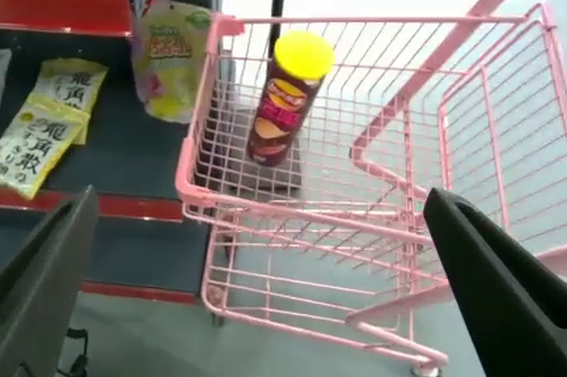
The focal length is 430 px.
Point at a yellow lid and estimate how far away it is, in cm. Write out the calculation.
Location: (304, 56)
Endpoints: (275, 55), (333, 55)
Size in pixels = 333 - 275 = 58 px
True size: about 6.8 cm
Depth = focal length * true size / size in pixels = 430 * 6.8 / 58 = 50.4 cm
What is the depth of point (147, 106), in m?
0.812
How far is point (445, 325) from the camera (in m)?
1.185
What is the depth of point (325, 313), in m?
1.170
